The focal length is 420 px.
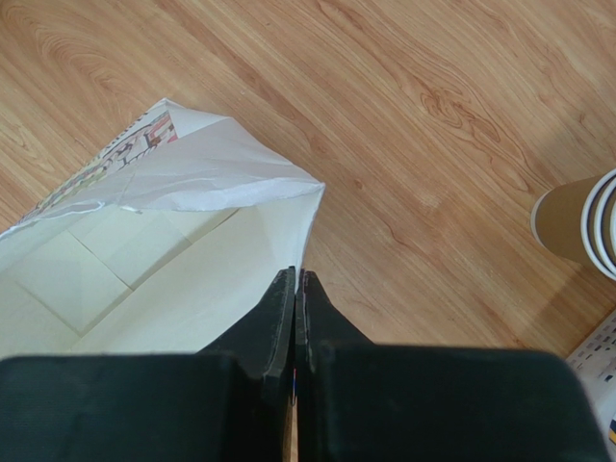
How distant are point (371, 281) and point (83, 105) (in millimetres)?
308

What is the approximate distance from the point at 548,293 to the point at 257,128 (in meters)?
0.309

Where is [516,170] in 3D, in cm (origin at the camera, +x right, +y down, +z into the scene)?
(19.0, -5.5, 38.2)

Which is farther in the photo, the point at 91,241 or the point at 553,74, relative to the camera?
the point at 553,74

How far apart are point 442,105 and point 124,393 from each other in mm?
392

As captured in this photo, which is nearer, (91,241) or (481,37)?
(91,241)

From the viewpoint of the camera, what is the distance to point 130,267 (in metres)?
0.358

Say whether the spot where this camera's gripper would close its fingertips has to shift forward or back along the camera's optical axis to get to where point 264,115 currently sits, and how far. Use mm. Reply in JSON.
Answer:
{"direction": "forward", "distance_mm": 224}

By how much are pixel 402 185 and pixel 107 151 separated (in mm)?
262

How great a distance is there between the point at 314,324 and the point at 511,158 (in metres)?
0.354

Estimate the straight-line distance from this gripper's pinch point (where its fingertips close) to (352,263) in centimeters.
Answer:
23.9

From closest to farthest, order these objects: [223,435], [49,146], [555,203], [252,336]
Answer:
[223,435]
[252,336]
[555,203]
[49,146]

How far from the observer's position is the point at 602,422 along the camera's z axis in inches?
11.28

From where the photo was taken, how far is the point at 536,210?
1.223 ft

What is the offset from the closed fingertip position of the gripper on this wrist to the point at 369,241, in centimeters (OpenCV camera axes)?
(6.1, -0.7, 23.3)

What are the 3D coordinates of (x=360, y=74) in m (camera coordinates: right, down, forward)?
(0.047, -0.141, 0.373)

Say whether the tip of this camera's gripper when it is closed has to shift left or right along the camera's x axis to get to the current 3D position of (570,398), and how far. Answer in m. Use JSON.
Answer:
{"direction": "right", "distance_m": 0.025}

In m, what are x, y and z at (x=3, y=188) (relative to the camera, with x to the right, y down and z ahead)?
(-0.281, -0.039, 0.370)

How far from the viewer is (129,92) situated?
36.8cm

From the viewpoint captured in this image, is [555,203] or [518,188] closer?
[555,203]

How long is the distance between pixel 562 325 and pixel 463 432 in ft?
1.422

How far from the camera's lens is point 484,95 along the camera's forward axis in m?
0.378

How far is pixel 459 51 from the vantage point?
375 mm

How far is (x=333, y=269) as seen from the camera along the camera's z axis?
1.257ft

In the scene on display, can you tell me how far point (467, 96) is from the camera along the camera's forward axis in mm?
377

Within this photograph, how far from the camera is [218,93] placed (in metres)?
0.371

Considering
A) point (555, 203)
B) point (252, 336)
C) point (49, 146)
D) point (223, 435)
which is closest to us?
point (223, 435)
